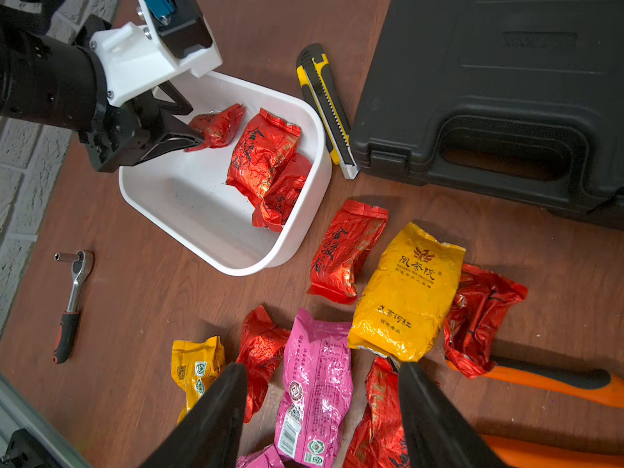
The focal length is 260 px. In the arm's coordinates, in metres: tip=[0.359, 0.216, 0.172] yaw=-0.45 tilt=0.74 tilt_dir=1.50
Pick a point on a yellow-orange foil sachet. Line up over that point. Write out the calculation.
Yellow-orange foil sachet: at (407, 291)
Going straight down, the gripper lands at: (374, 331)
Error right in the image ≈ 0.027 m
Error up in the image ≈ 0.030 m
Image right, in the arm's axes = (cos(yaw), sin(yaw)) = (cos(-0.45), sin(-0.45)) = (0.900, -0.435)
Image up, in the arm's axes = (-sin(yaw), cos(yaw)) = (0.435, 0.900)
Move = error right × image right + error up × image up = 0.027 × (0.900, -0.435) + 0.030 × (0.435, 0.900) = (0.037, 0.015) m
Goal = tip + move = (0.359, 0.216) + (0.037, 0.015) = (0.396, 0.231) m
Length of the move = √(0.037² + 0.015²) = 0.040 m
Already lined up (within 0.02 m)? 0.040 ≥ 0.02, so no
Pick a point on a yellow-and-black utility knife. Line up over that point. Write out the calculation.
Yellow-and-black utility knife: at (327, 105)
Going straight down, the gripper lands at: (374, 331)
Error right in the image ≈ -0.049 m
Error up in the image ≈ 0.216 m
Image right, in the arm's axes = (cos(yaw), sin(yaw)) = (cos(-0.45), sin(-0.45)) = (0.900, -0.435)
Image up, in the arm's axes = (-sin(yaw), cos(yaw)) = (0.435, 0.900)
Move = error right × image right + error up × image up = -0.049 × (0.900, -0.435) + 0.216 × (0.435, 0.900) = (0.050, 0.216) m
Goal = tip + move = (0.359, 0.216) + (0.050, 0.216) = (0.409, 0.432) m
Length of the move = √(0.050² + 0.216²) = 0.222 m
Already lined up (within 0.02 m)? 0.222 ≥ 0.02, so no
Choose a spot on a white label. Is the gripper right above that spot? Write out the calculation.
White label: at (290, 434)
Going straight down, the gripper lands at: (374, 331)
Error right in the image ≈ -0.074 m
Error up in the image ≈ -0.081 m
Image right, in the arm's axes = (cos(yaw), sin(yaw)) = (cos(-0.45), sin(-0.45)) = (0.900, -0.435)
Image up, in the arm's axes = (-sin(yaw), cos(yaw)) = (0.435, 0.900)
Move = error right × image right + error up × image up = -0.074 × (0.900, -0.435) + (-0.081) × (0.435, 0.900) = (-0.102, -0.041) m
Goal = tip + move = (0.359, 0.216) + (-0.102, -0.041) = (0.257, 0.175) m
Length of the move = √((-0.102)² + (-0.041)²) = 0.110 m
Lined up (within 0.02 m)? 0.110 ≥ 0.02, so no
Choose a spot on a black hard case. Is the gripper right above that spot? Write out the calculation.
Black hard case: at (529, 101)
Going straight down, the gripper lands at: (374, 331)
Error right in the image ≈ 0.112 m
Error up in the image ≈ 0.146 m
Image right, in the arm's axes = (cos(yaw), sin(yaw)) = (cos(-0.45), sin(-0.45)) = (0.900, -0.435)
Image up, in the arm's axes = (-sin(yaw), cos(yaw)) = (0.435, 0.900)
Move = error right × image right + error up × image up = 0.112 × (0.900, -0.435) + 0.146 × (0.435, 0.900) = (0.164, 0.083) m
Goal = tip + move = (0.359, 0.216) + (0.164, 0.083) = (0.523, 0.299) m
Length of the move = √(0.164² + 0.083²) = 0.184 m
Lined up (within 0.02 m)? 0.184 ≥ 0.02, so no
